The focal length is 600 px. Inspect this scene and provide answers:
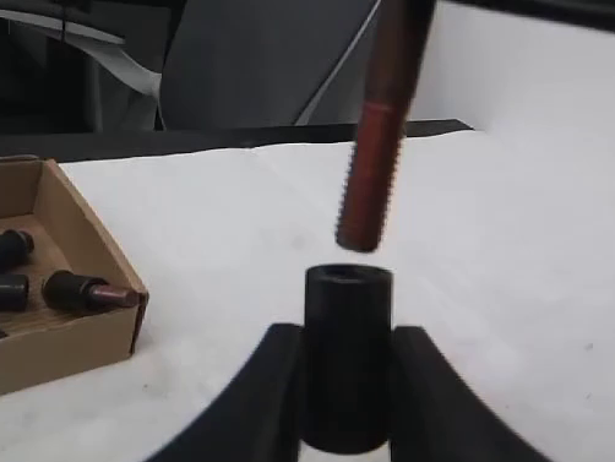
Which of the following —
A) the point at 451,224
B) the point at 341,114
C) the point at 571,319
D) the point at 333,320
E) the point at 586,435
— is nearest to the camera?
the point at 333,320

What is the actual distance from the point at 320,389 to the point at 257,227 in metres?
0.359

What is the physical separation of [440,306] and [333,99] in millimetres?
586

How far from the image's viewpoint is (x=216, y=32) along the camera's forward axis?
1047 mm

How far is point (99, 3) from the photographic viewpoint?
120.1cm

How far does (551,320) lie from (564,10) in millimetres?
398

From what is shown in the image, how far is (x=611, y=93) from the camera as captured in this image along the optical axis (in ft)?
2.264

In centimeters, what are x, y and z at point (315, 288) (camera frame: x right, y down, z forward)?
(0.2, 1.1, 11.2)

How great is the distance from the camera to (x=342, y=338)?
0.356 ft

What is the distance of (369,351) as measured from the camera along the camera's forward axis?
0.359ft

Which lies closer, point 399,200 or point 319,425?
point 319,425

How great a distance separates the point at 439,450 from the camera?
76mm

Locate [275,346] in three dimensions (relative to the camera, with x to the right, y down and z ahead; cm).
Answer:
(-0.6, 2.0, 10.6)

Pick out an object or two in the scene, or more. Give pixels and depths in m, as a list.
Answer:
- short black sleeve [348, 309]: 0.108 m
- copper-coloured bolt [375, 150]: 0.110 m

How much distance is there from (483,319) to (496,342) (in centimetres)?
2.3

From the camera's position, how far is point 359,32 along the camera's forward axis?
82.2 cm

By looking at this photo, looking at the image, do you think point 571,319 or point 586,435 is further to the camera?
point 571,319

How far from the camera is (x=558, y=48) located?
0.728 meters
